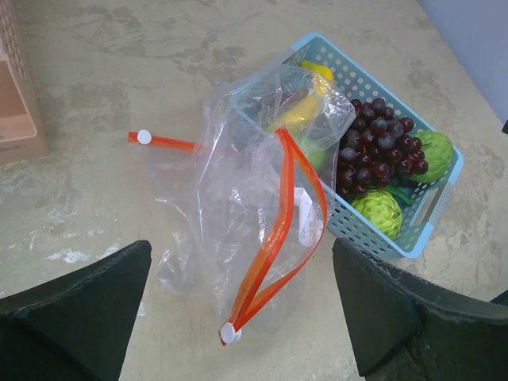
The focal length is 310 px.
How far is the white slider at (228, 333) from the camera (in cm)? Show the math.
True size ≈ 1.5 cm
Endpoints: (222, 328), (237, 340)
Apparent size = √((237 − 222)² + (340 − 328)²) = 19 px
Distance = focal length × true size / apparent size = 310 × 1.5 / 19 = 24.5 cm
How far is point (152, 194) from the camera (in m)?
0.387
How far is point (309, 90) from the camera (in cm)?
32.3
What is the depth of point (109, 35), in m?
0.459
